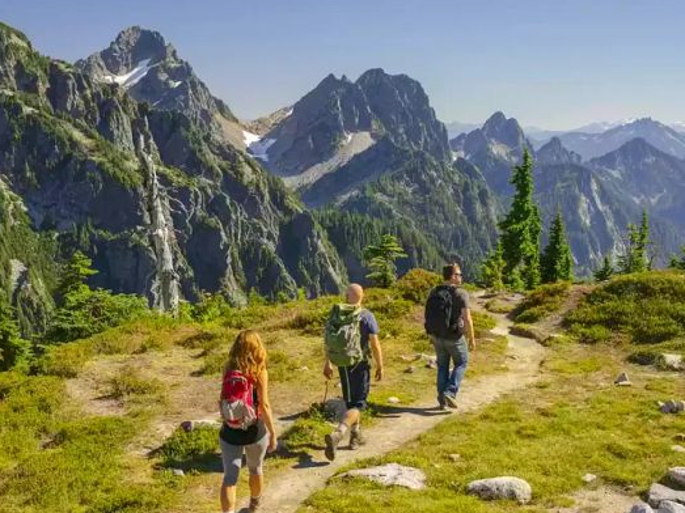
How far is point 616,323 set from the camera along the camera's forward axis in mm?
24658

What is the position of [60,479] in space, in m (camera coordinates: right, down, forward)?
(-5.06, 4.02, 11.58)

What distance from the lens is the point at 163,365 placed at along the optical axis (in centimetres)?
1942

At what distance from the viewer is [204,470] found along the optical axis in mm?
11977

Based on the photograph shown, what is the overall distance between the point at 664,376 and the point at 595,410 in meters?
4.87

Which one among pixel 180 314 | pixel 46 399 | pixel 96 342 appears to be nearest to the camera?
pixel 46 399

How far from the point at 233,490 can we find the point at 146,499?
2073 mm

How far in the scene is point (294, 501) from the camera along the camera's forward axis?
34.8 ft

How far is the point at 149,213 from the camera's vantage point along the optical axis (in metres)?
36.5

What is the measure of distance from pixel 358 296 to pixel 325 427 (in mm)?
3160

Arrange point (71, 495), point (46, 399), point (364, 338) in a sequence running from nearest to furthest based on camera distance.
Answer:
point (71, 495) → point (364, 338) → point (46, 399)

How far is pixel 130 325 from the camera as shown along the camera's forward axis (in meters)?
23.2

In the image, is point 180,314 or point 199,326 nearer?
point 199,326

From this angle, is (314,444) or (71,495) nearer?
(71,495)

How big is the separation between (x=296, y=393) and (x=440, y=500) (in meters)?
7.00

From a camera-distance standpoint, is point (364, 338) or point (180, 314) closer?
point (364, 338)

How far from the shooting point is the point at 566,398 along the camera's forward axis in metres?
16.8

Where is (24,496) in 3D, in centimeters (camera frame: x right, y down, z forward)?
(-551, 417, 1116)

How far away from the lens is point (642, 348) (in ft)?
70.7

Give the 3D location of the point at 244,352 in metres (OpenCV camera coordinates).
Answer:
(-1.46, 1.44, 9.56)

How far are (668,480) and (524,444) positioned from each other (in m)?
3.08

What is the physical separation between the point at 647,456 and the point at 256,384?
795 centimetres

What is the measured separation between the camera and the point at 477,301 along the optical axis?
3323 centimetres
